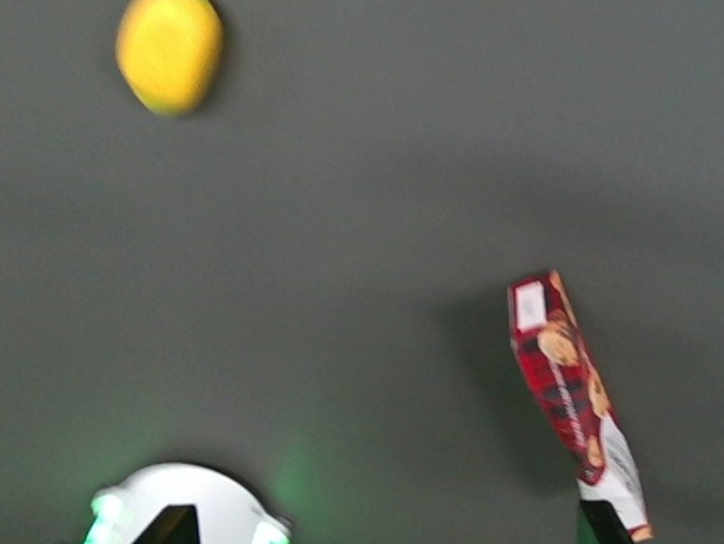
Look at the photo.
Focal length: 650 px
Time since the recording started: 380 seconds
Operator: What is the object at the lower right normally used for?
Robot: Packaging cookies
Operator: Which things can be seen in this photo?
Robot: A yellow fruit-like object, a red and white box with cookie pictures, and a white rounded device with green lights and dark gripper tips are on or above a grey surface.
Operator: How far do you reckon the red cookie box near (574, 399) is from the spot at (344, 367)? A rough figure will do. Tell me briefly.
Robot: They're about 197 mm apart.
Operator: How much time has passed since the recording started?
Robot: 380 seconds have passed since the recording started.
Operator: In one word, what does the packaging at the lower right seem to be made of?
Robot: Cardboard
